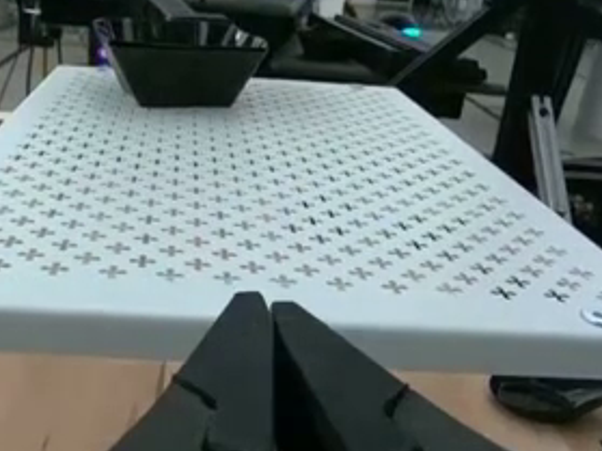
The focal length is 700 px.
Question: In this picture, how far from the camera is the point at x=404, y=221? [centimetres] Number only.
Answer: 26.1

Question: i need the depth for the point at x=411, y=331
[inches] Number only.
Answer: 7.5

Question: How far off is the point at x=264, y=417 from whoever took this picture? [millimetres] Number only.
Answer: 69

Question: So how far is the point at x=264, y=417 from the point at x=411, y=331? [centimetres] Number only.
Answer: 12.6

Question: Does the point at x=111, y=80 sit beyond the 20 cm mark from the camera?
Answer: Yep.

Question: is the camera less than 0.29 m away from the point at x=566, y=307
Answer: Yep.

